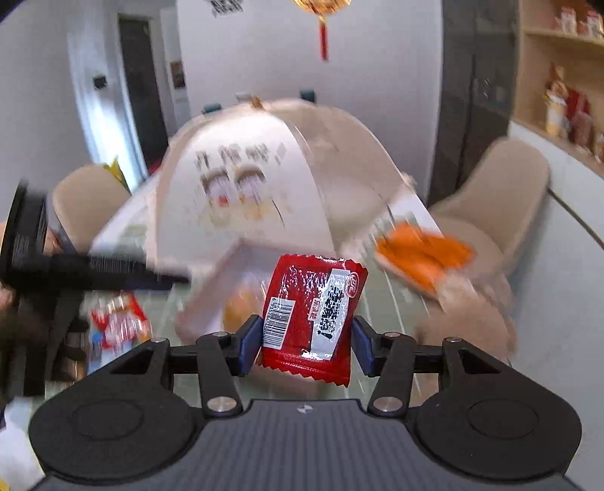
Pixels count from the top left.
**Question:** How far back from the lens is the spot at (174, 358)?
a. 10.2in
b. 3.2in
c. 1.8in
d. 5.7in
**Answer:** b

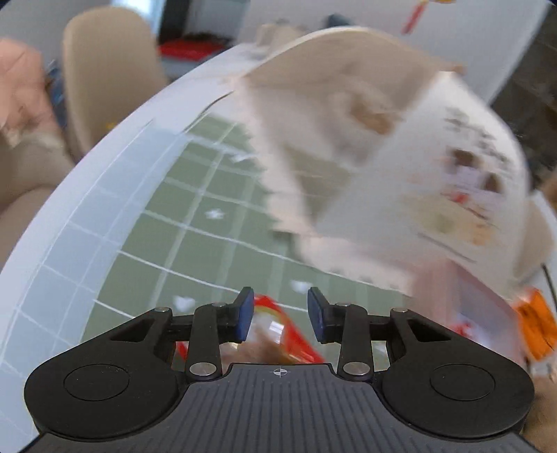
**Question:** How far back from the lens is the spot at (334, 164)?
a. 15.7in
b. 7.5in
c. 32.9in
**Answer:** a

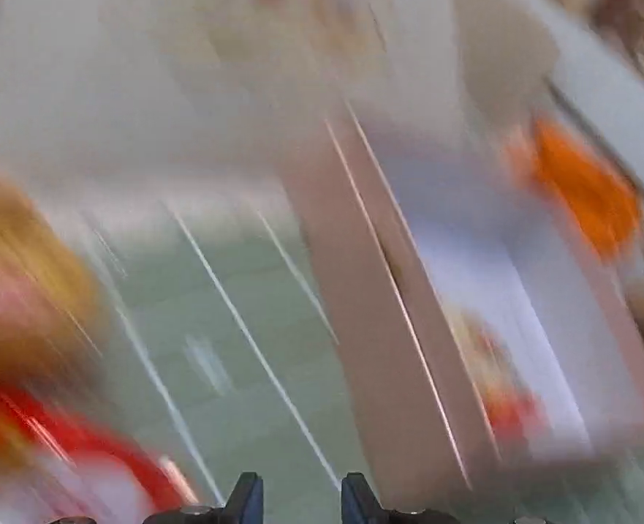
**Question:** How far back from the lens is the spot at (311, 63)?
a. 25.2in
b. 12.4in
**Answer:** b

